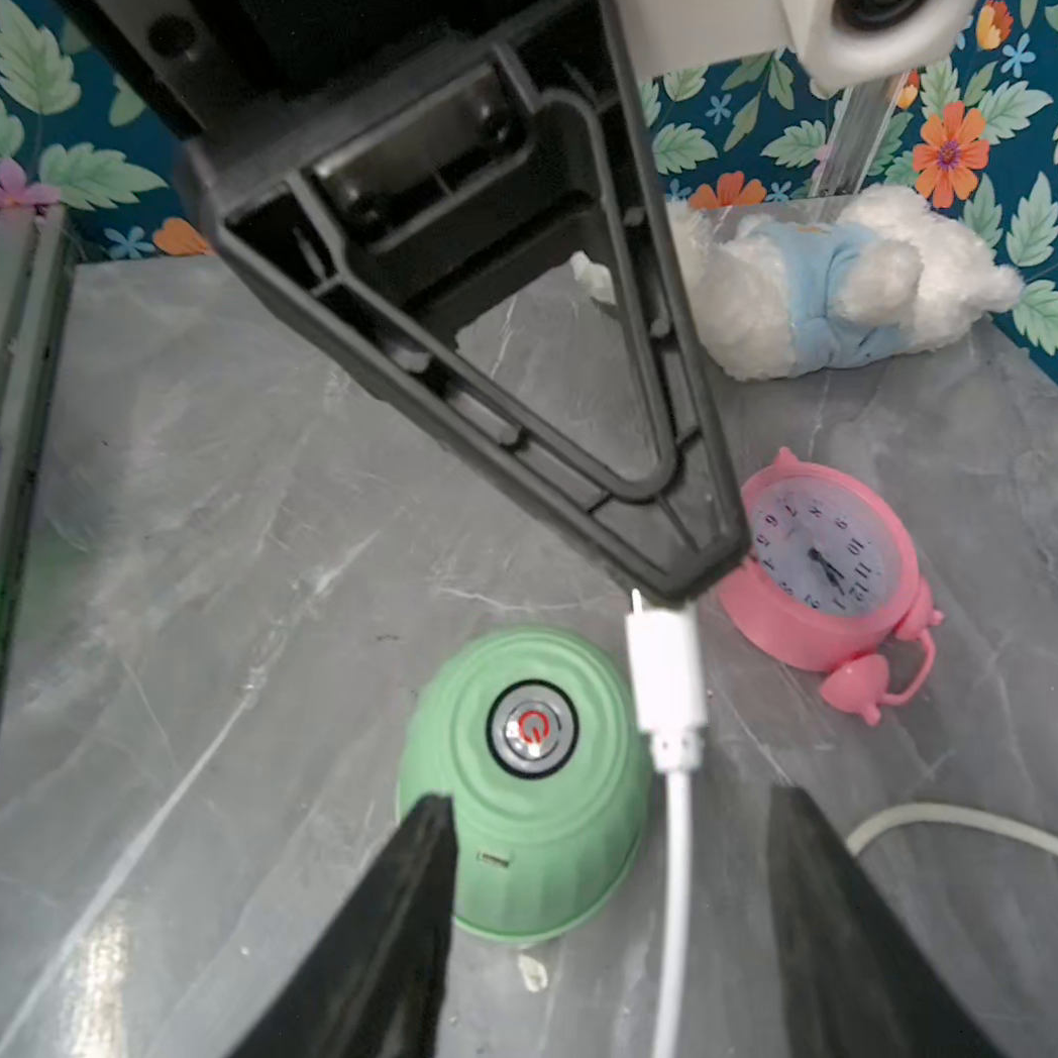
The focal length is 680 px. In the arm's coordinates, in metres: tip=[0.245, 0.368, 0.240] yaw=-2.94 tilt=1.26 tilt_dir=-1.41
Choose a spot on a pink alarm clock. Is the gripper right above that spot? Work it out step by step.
Pink alarm clock: pixel (827, 589)
Going straight down, the gripper lands at: (505, 1047)
Gap right in the picture: about 0.153 m
Gap up in the picture: about 0.178 m
Picture right, in the arm's axes = (cos(yaw), sin(yaw)) = (cos(-2.94), sin(-2.94)) = (-0.980, -0.200)
Picture up, in the arm's axes = (-sin(yaw), cos(yaw)) = (0.200, -0.980)
Move = gap right * picture right + gap up * picture up = 0.153 * (-0.980, -0.200) + 0.178 * (0.200, -0.980) = (-0.114, -0.205) m
Target = tip + move = (0.245, 0.368) + (-0.114, -0.205) = (0.131, 0.163) m
Length of the move = sqrt((-0.114)^2 + (-0.205)^2) = 0.235 m
Lined up (within 0.02 m)? 0.235 >= 0.02, so no
